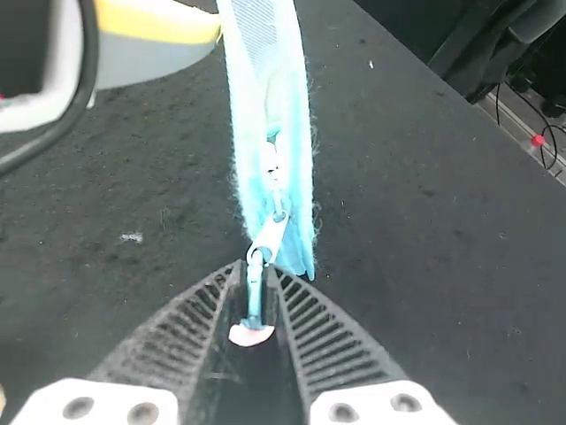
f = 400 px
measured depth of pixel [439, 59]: 62.2 centimeters
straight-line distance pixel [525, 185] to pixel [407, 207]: 12.7 centimeters
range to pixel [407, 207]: 36.1 centimeters
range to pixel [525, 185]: 38.8 centimeters
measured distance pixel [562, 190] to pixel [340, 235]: 23.2 centimeters
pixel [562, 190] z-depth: 39.1 centimeters
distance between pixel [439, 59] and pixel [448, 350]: 47.1 centimeters
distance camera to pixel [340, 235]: 34.2 centimeters
